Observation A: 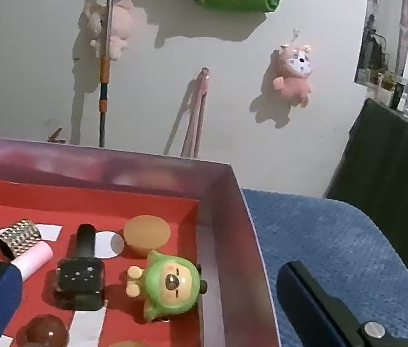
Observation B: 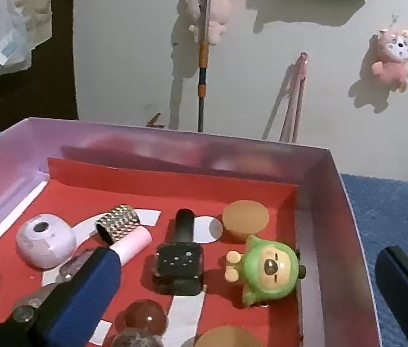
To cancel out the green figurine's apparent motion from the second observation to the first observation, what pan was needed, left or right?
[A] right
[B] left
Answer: [B]
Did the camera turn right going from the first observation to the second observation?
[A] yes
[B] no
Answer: [B]
